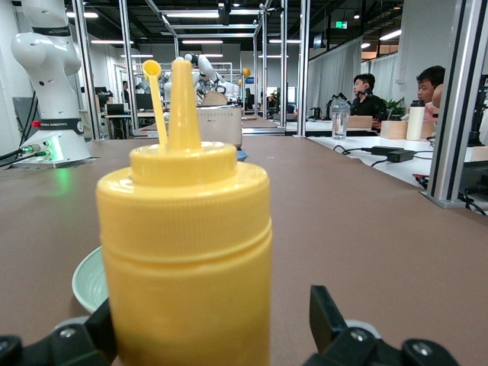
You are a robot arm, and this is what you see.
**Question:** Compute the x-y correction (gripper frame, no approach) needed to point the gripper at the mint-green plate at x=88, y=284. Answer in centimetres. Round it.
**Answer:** It's 15 cm to the left and 6 cm down.

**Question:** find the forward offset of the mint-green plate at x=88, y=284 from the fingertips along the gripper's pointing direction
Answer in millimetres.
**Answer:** It's 129 mm.

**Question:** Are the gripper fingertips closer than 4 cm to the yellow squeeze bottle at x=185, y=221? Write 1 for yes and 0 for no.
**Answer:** 0

